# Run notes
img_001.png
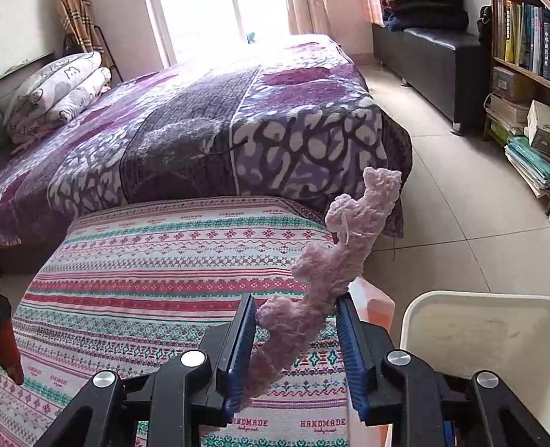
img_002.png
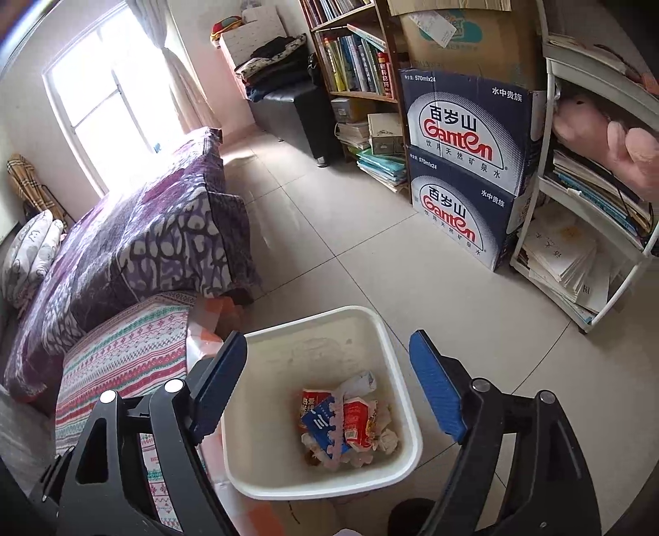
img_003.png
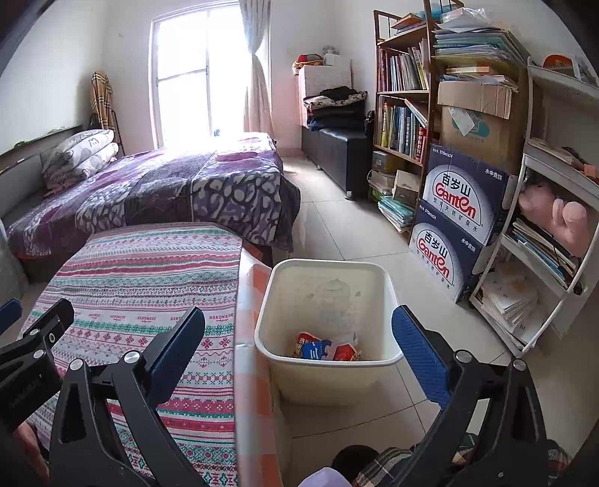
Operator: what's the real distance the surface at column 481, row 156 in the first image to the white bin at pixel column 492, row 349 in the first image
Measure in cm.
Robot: approx. 86.3 centimetres
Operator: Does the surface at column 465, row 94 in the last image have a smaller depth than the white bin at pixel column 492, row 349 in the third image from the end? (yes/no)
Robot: no
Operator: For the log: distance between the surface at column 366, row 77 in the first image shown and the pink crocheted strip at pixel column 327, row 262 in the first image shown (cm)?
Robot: approx. 204.9 centimetres
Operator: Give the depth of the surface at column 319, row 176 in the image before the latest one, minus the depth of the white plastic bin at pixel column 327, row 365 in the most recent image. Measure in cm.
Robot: 86.4 centimetres
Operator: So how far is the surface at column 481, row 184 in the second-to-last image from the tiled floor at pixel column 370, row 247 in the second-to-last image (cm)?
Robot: approx. 37.6 centimetres
